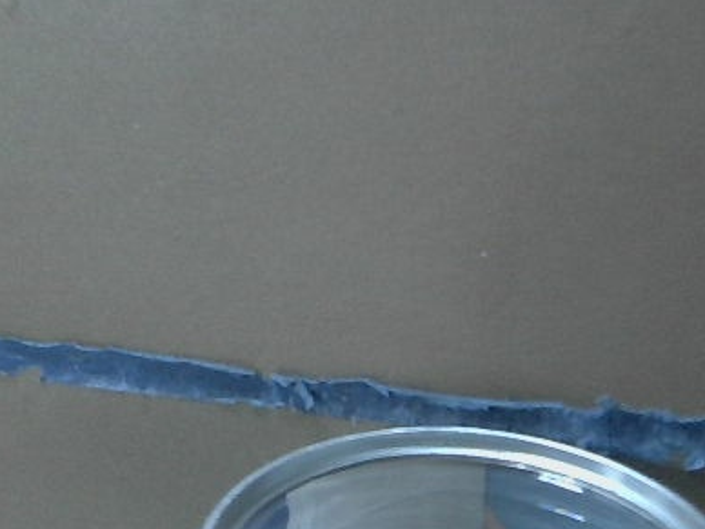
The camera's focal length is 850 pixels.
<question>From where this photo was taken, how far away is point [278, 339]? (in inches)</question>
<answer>That's 7.1 inches.</answer>
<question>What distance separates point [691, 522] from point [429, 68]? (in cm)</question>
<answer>Best guess: 9.6 centimeters.</answer>
